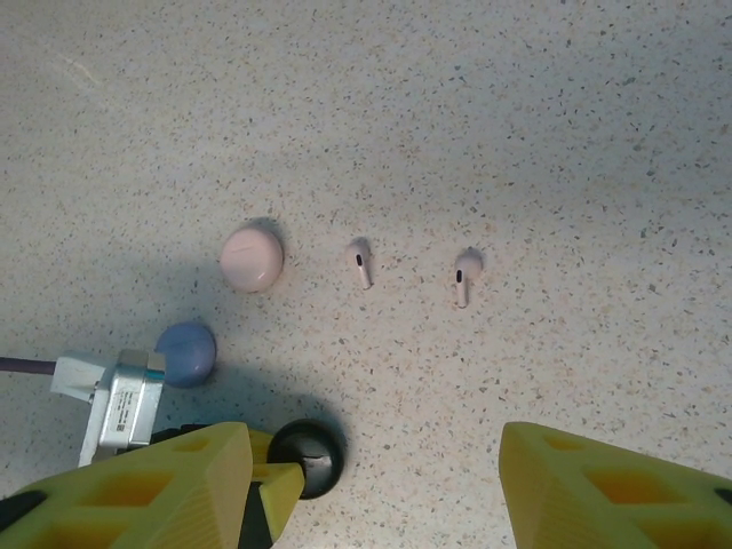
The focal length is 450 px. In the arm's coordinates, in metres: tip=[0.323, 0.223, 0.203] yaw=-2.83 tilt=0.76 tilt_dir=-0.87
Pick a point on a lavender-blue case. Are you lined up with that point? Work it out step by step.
Lavender-blue case: at (185, 351)
Going straight down, the gripper lands at: (482, 405)
Offset right in the picture ~ -0.205 m
Offset up in the picture ~ 0.038 m
Picture right, in the arm's axes = (cos(yaw), sin(yaw)) = (cos(-2.83), sin(-2.83)) = (-0.952, -0.307)
Picture up, in the arm's axes = (-sin(yaw), cos(yaw)) = (0.307, -0.952)
Move = offset right * picture right + offset up * picture up = -0.205 * (-0.952, -0.307) + 0.038 * (0.307, -0.952) = (0.207, 0.027) m
Target = tip + move = (0.323, 0.223) + (0.207, 0.027) = (0.530, 0.250) m
Distance to move = sqrt(0.207**2 + 0.027**2) = 0.209 m
Lined up (within 0.02 m)? 0.209 >= 0.02, so no
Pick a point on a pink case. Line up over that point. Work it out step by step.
Pink case: at (252, 256)
Going straight down, the gripper lands at: (482, 405)
Offset right in the picture ~ -0.151 m
Offset up in the picture ~ 0.102 m
Picture right, in the arm's axes = (cos(yaw), sin(yaw)) = (cos(-2.83), sin(-2.83)) = (-0.952, -0.307)
Picture up, in the arm's axes = (-sin(yaw), cos(yaw)) = (0.307, -0.952)
Move = offset right * picture right + offset up * picture up = -0.151 * (-0.952, -0.307) + 0.102 * (0.307, -0.952) = (0.175, -0.051) m
Target = tip + move = (0.323, 0.223) + (0.175, -0.051) = (0.498, 0.172) m
Distance to move = sqrt(0.175**2 + (-0.051)**2) = 0.182 m
Lined up to begin with (within 0.02 m)? 0.182 >= 0.02, so no
